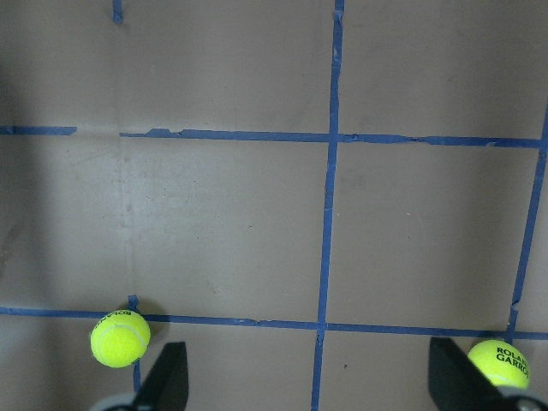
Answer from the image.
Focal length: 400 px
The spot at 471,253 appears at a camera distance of 18.8 inches.
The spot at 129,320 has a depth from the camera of 18.8 inches.
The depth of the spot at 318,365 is 20.6 inches.
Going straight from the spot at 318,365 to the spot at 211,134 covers 12.9 inches.
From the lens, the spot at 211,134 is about 18.2 inches away.
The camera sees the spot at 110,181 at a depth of 18.9 inches.
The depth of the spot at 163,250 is 19.6 inches.
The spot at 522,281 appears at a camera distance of 19.0 inches.
